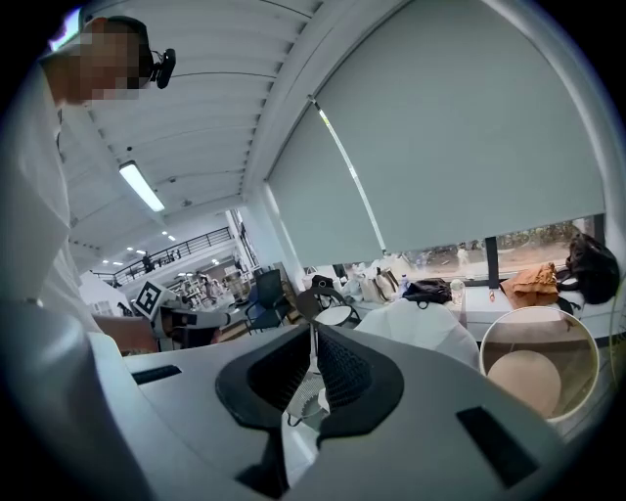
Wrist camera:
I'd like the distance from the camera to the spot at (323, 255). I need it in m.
1.99 m

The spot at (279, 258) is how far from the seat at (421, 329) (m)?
2.50 m

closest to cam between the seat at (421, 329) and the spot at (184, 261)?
the seat at (421, 329)

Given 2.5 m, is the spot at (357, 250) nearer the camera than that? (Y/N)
Y

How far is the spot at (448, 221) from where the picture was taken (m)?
0.76 m

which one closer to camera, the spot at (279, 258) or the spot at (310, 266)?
the spot at (310, 266)

